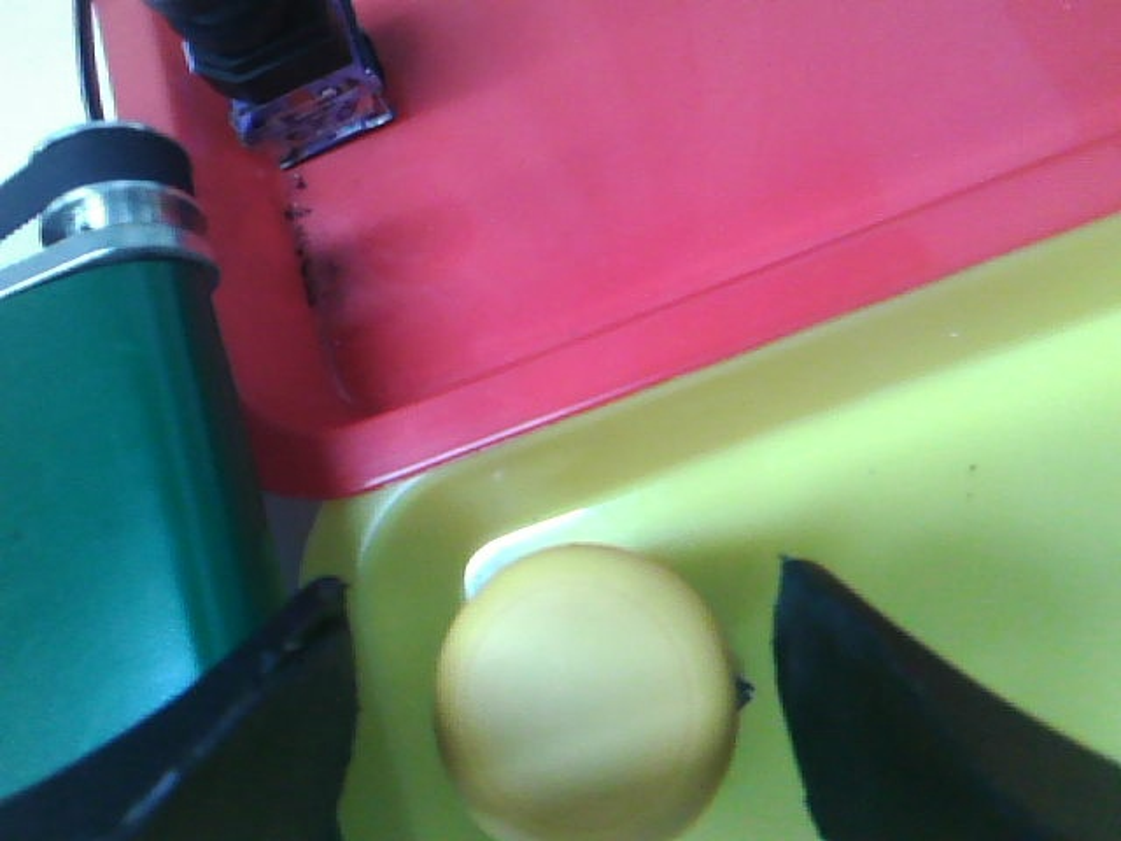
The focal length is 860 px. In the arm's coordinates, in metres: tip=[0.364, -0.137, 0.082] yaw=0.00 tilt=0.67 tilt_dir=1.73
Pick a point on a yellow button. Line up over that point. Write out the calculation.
Yellow button: pixel (589, 691)
Spot straight below the gripper: (576, 636)
Gap right in the image ≈ 0.002 m
Gap up in the image ≈ -0.007 m
Image right, in the arm's axes = (cos(yaw), sin(yaw)) = (cos(0.00), sin(0.00)) = (1.000, 0.000)
Image up, in the arm's axes = (-sin(yaw), cos(yaw)) = (0.000, 1.000)
Move = gap right × image right + gap up × image up = 0.002 × (1.000, 0.000) + (-0.007) × (0.000, 1.000) = (0.002, -0.007) m
Goal = tip + move = (0.364, -0.137) + (0.002, -0.007) = (0.366, -0.144) m
Length of the move = √(0.002² + (-0.007)²) = 0.007 m
Lined up before moving (within 0.02 m)? 0.007 < 0.02, so yes
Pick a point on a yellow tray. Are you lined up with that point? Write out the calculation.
Yellow tray: pixel (911, 526)
Spot straight below the gripper: (576, 636)
Gap right in the image ≈ 0.061 m
Gap up in the image ≈ 0.023 m
Image right, in the arm's axes = (cos(yaw), sin(yaw)) = (cos(0.00), sin(0.00)) = (1.000, 0.000)
Image up, in the arm's axes = (-sin(yaw), cos(yaw)) = (0.000, 1.000)
Move = gap right × image right + gap up × image up = 0.061 × (1.000, 0.000) + 0.023 × (0.000, 1.000) = (0.061, 0.023) m
Goal = tip + move = (0.364, -0.137) + (0.061, 0.023) = (0.425, -0.114) m
Length of the move = √(0.061² + 0.023²) = 0.065 m
Lined up (within 0.02 m)? 0.065 ≥ 0.02, so no
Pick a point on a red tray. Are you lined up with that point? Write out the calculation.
Red tray: pixel (701, 195)
Spot straight below the gripper: (576, 636)
Gap right in the image ≈ 0.024 m
Gap up in the image ≈ 0.103 m
Image right, in the arm's axes = (cos(yaw), sin(yaw)) = (cos(0.00), sin(0.00)) = (1.000, 0.000)
Image up, in the arm's axes = (-sin(yaw), cos(yaw)) = (0.000, 1.000)
Move = gap right × image right + gap up × image up = 0.024 × (1.000, 0.000) + 0.103 × (0.000, 1.000) = (0.024, 0.103) m
Goal = tip + move = (0.364, -0.137) + (0.024, 0.103) = (0.388, -0.034) m
Length of the move = √(0.024² + 0.103²) = 0.106 m
Lined up (within 0.02 m)? 0.106 ≥ 0.02, so no
